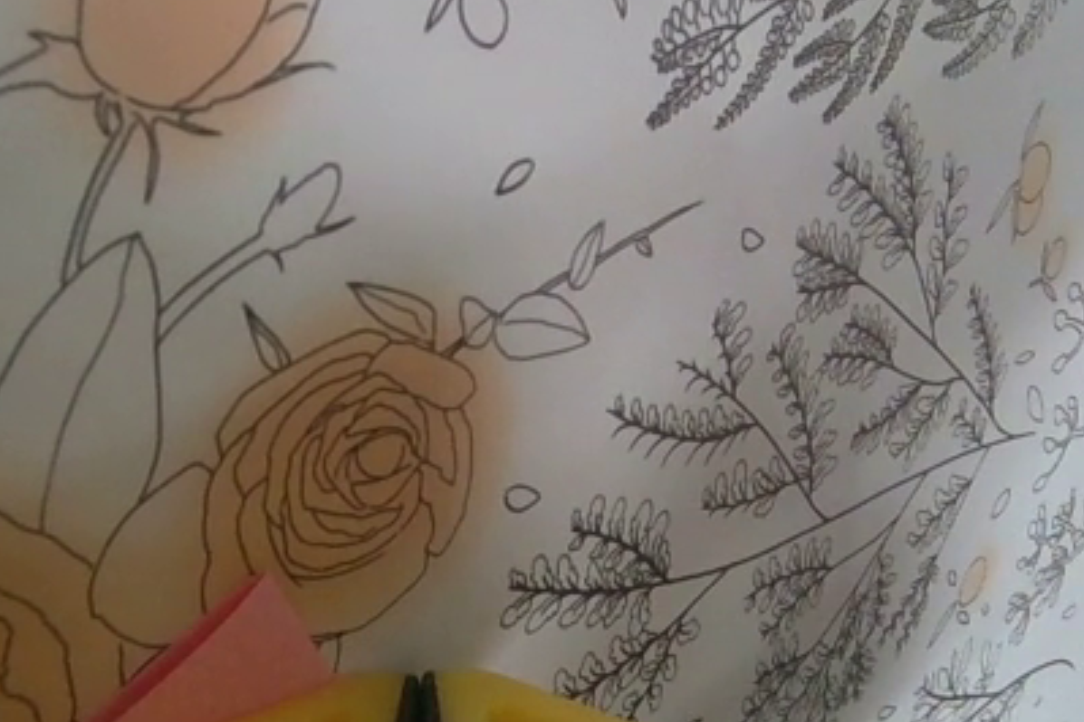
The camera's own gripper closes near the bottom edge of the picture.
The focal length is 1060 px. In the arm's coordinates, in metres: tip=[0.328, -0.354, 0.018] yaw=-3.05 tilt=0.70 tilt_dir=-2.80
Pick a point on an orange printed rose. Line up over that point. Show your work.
Orange printed rose: pixel (330, 495)
Going straight down, the gripper lands at: (407, 706)
Gap right in the image ≈ -0.008 m
Gap up in the image ≈ 0.023 m
Image right, in the arm's axes = (cos(yaw), sin(yaw)) = (cos(-3.05), sin(-3.05)) = (-0.996, -0.091)
Image up, in the arm's axes = (-sin(yaw), cos(yaw)) = (0.091, -0.996)
Move = gap right * image right + gap up * image up = -0.008 * (-0.996, -0.091) + 0.023 * (0.091, -0.996) = (0.010, -0.022) m
New position = tip + move = (0.328, -0.354) + (0.010, -0.022) = (0.338, -0.376) m
Length of the move = sqrt(0.010^2 + (-0.022)^2) = 0.024 m
Lined up already (within 0.02 m)? 0.024 >= 0.02, so no
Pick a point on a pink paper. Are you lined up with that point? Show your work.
Pink paper: pixel (245, 658)
Going straight down, the gripper lands at: (407, 706)
Gap right in the image ≈ -0.016 m
Gap up in the image ≈ 0.013 m
Image right, in the arm's axes = (cos(yaw), sin(yaw)) = (cos(-3.05), sin(-3.05)) = (-0.996, -0.091)
Image up, in the arm's axes = (-sin(yaw), cos(yaw)) = (0.091, -0.996)
Move = gap right * image right + gap up * image up = -0.016 * (-0.996, -0.091) + 0.013 * (0.091, -0.996) = (0.017, -0.011) m
New position = tip + move = (0.328, -0.354) + (0.017, -0.011) = (0.345, -0.365) m
Length of the move = sqrt(0.017^2 + (-0.011)^2) = 0.02025 m
Lined up (within 0.02 m)? 0.02025 >= 0.02, so no
